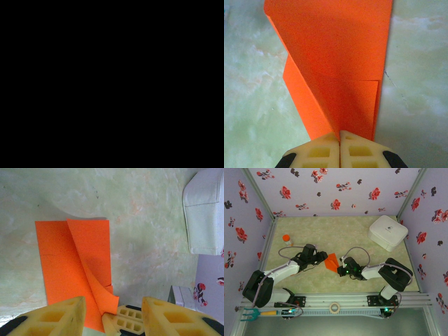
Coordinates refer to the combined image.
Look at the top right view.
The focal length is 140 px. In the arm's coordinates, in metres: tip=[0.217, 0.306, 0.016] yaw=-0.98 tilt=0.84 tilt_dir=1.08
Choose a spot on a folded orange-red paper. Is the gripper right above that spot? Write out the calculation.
Folded orange-red paper: pixel (336, 52)
Where the gripper would land: (343, 136)
Offset right in the image: about -0.001 m
Offset up in the image: about 0.065 m
Image right, in the arm's axes = (cos(yaw), sin(yaw)) = (cos(-0.98), sin(-0.98)) = (0.557, -0.830)
Image up, in the arm's axes = (-sin(yaw), cos(yaw)) = (0.830, 0.557)
Move = offset right * image right + offset up * image up = -0.001 * (0.557, -0.830) + 0.065 * (0.830, 0.557) = (0.053, 0.037) m
Goal = tip + move = (0.217, 0.306) + (0.053, 0.037) = (0.270, 0.343) m
Distance to move = sqrt(0.053^2 + 0.037^2) = 0.065 m
Lined up (within 0.02 m)? 0.065 >= 0.02, so no
